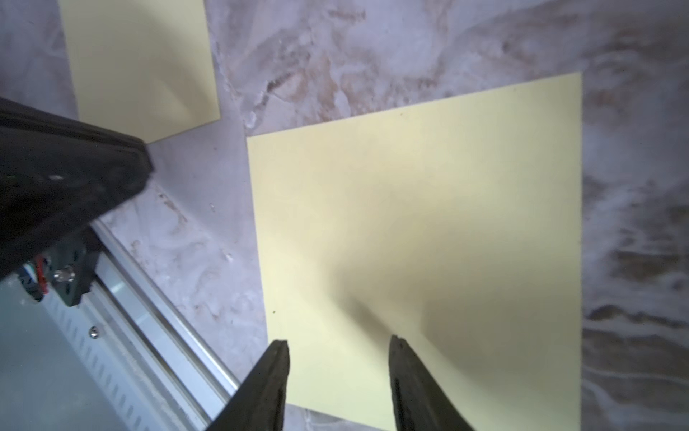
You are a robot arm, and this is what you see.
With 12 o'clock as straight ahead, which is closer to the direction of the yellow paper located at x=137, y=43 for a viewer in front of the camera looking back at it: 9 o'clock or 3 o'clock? 3 o'clock
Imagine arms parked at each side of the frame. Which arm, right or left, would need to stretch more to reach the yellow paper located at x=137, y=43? right
